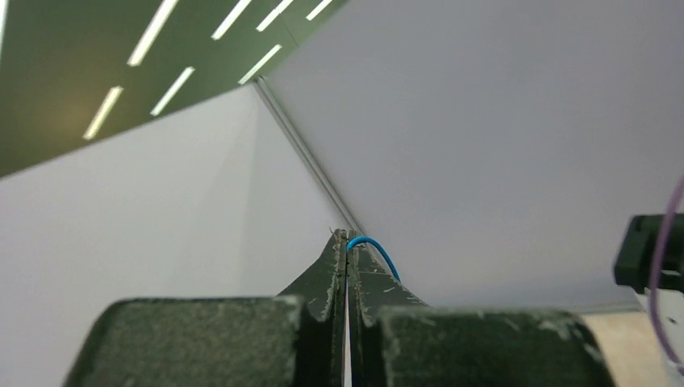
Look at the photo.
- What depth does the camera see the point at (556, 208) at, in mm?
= 824
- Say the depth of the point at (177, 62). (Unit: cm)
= 291.7
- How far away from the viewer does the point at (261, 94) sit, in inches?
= 41.1
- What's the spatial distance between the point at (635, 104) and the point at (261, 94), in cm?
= 90.5
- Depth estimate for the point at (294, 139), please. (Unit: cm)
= 107.2
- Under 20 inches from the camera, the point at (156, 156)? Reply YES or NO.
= NO
